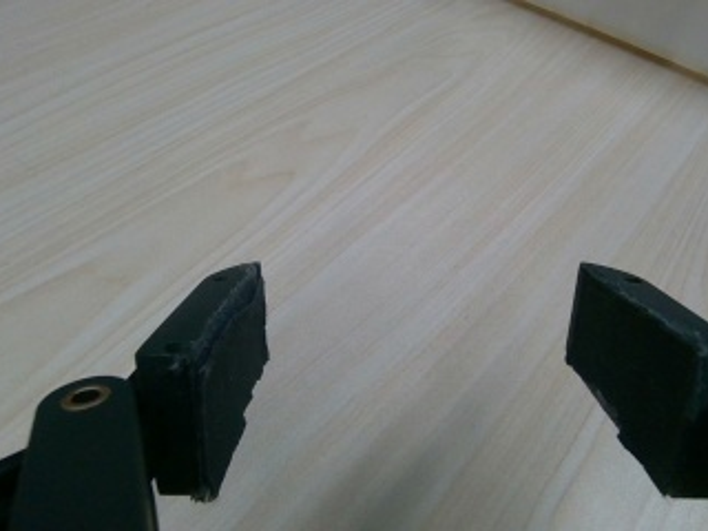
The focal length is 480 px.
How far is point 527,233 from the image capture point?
19.6cm

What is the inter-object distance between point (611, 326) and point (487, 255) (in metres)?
0.105

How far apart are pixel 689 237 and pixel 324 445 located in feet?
0.557

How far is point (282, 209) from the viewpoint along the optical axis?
0.672 feet

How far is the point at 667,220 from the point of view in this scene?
0.653 feet

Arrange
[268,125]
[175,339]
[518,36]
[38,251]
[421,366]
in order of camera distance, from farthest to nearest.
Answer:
[518,36]
[268,125]
[38,251]
[421,366]
[175,339]

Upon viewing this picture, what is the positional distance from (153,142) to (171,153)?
0.043 feet

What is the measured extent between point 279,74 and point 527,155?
0.140m

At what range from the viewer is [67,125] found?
239 millimetres

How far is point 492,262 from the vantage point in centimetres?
18.7

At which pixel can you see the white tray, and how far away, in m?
[704, 34], 0.241 m

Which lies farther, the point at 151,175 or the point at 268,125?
the point at 268,125

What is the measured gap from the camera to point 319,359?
6.45 inches

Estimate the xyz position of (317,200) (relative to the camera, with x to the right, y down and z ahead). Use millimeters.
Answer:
(-15, -28, 208)

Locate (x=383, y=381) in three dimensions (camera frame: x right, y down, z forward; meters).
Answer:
(0.010, 0.038, 0.159)

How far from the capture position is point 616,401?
84 mm

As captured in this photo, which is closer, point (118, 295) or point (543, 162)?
point (118, 295)

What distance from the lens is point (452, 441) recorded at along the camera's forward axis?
0.147 m
